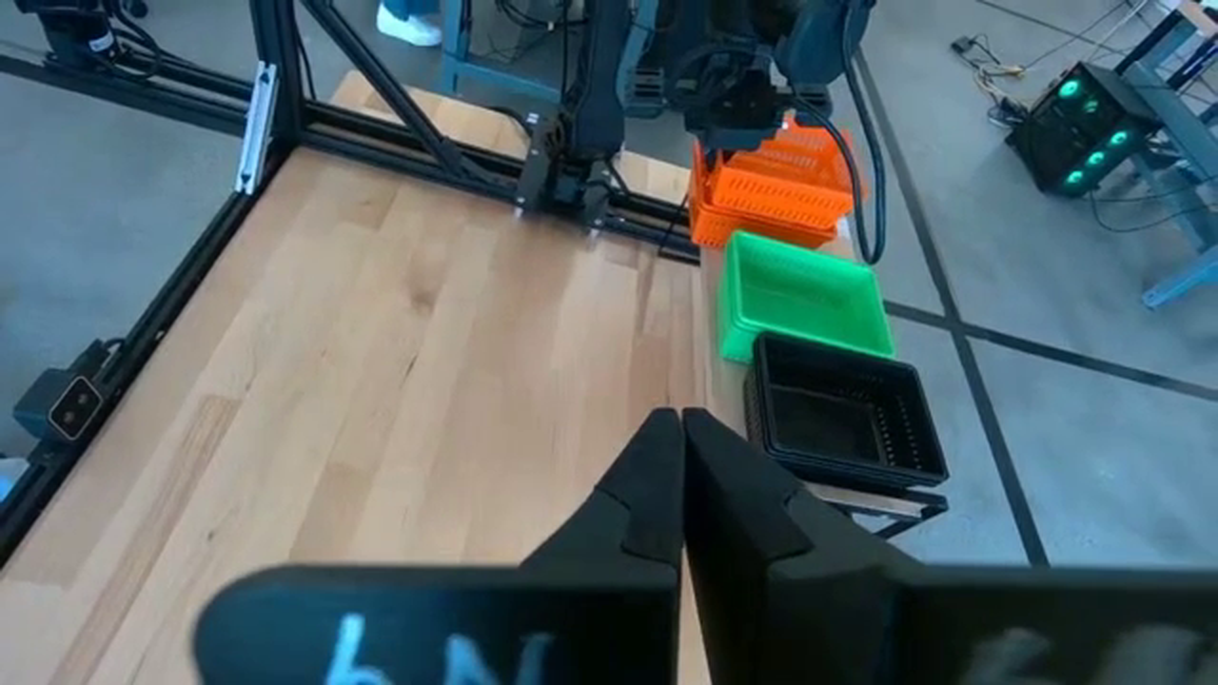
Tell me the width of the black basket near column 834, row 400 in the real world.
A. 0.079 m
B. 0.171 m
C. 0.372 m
B. 0.171 m
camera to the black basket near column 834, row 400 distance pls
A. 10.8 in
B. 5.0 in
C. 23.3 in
C. 23.3 in
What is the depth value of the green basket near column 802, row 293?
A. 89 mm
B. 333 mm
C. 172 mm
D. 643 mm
D. 643 mm
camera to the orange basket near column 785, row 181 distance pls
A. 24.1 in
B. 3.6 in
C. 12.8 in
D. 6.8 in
A. 24.1 in
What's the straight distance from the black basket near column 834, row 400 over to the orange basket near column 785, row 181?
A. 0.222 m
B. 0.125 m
A. 0.222 m
